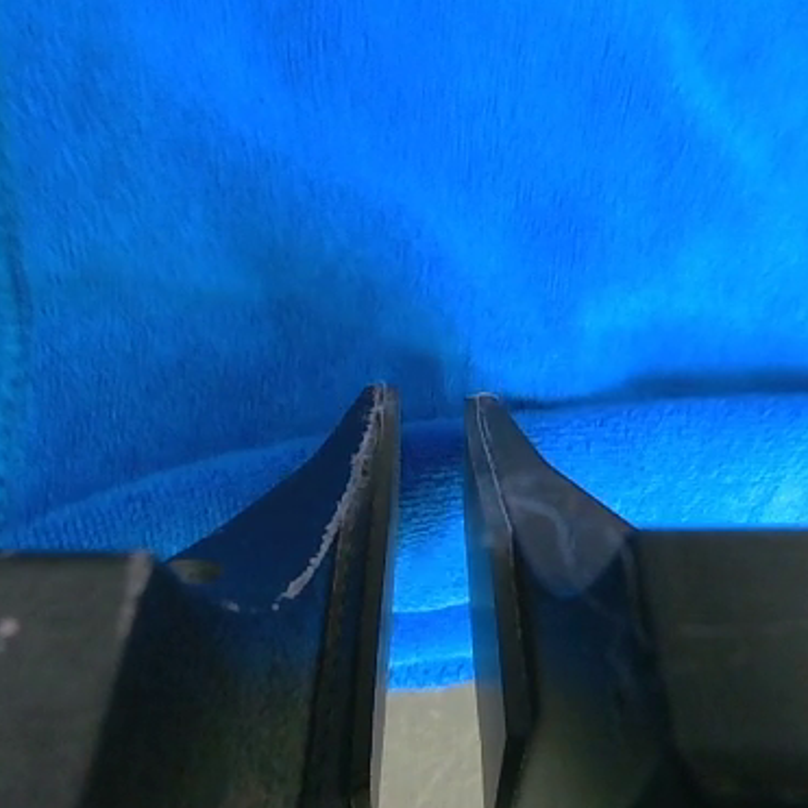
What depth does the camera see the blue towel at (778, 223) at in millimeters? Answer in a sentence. That's 180 millimeters.
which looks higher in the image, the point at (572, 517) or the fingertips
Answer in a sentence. In the image, the fingertips appear higher than the point at (572, 517).
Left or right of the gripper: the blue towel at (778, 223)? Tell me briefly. right
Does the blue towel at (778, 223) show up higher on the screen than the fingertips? Yes.
